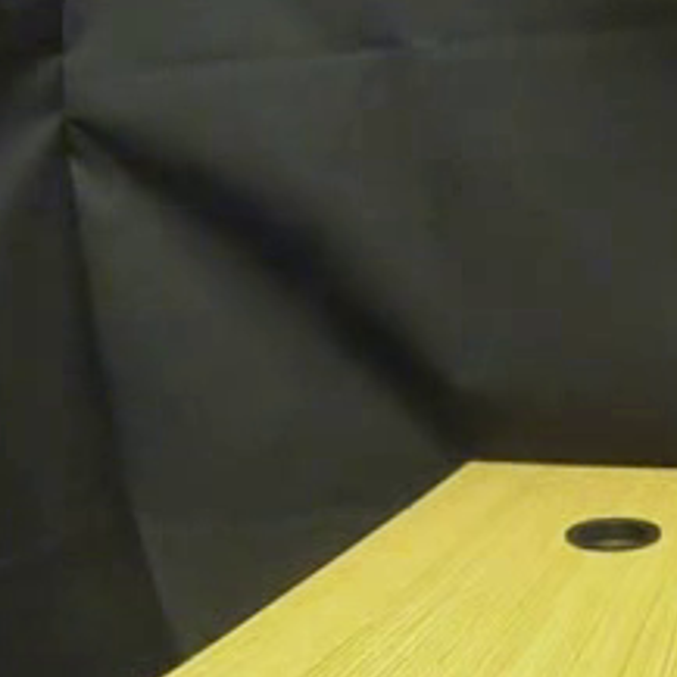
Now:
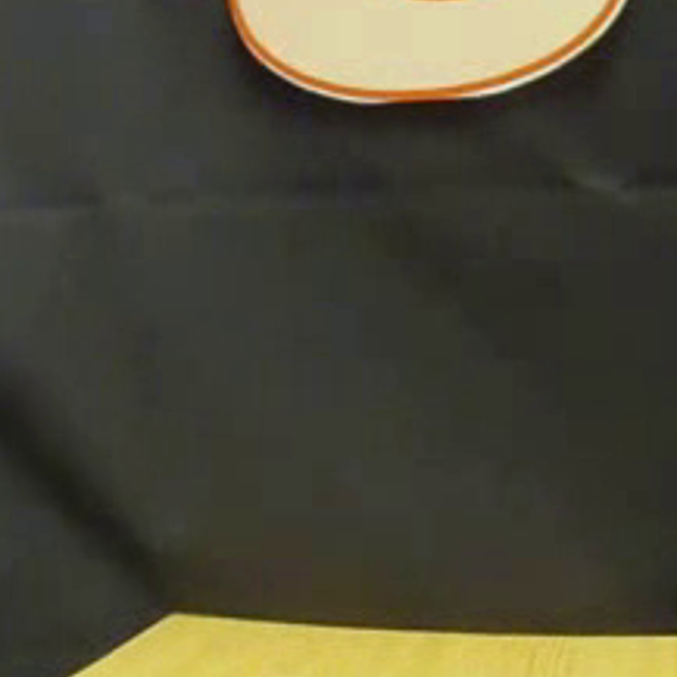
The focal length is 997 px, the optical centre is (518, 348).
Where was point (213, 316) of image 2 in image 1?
[531, 155]
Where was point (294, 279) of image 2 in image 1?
[616, 115]
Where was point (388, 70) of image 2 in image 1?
out of view
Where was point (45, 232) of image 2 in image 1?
[347, 79]
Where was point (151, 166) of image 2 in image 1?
[457, 10]
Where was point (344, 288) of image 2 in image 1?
[668, 123]
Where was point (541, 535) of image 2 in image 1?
out of view
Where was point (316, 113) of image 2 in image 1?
out of view
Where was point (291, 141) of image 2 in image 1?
out of view
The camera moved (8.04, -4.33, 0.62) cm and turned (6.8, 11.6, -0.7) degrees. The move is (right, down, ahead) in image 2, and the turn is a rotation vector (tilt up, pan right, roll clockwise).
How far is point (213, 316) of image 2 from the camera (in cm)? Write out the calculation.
Match in image 1: (531, 155)
Lens distortion: too large to triangulate
Estimated depth ≈ 64.0 cm
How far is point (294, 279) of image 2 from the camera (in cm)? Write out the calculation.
Match in image 1: (616, 115)
Lens distortion: too large to triangulate
Estimated depth ≈ 63.3 cm
